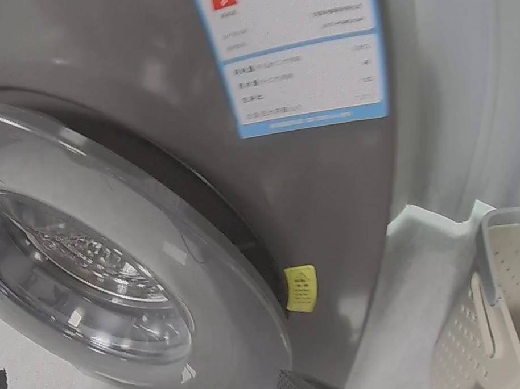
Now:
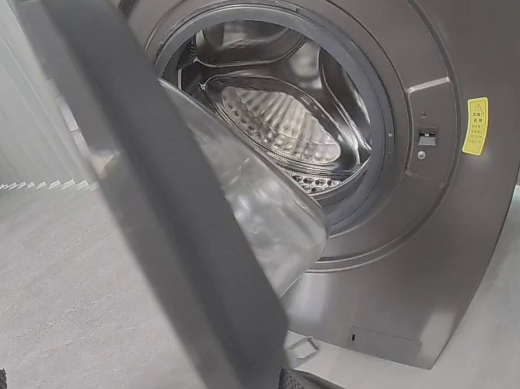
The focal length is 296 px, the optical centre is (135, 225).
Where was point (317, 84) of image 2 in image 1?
hidden
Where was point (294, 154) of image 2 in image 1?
hidden
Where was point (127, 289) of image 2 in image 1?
[32, 372]
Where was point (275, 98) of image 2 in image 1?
hidden
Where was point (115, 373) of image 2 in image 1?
out of view
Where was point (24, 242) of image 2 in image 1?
out of view
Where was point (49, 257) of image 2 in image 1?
out of view
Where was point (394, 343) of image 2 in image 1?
out of view
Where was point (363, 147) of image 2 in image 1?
hidden
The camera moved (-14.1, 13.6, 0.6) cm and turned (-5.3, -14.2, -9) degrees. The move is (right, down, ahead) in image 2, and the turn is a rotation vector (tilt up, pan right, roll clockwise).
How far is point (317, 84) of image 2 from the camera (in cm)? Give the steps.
Same point in image 1: hidden, so can't triangulate
Estimated depth ≈ 47.9 cm
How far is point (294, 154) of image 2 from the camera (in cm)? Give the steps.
Same point in image 1: hidden, so can't triangulate
Estimated depth ≈ 57.8 cm
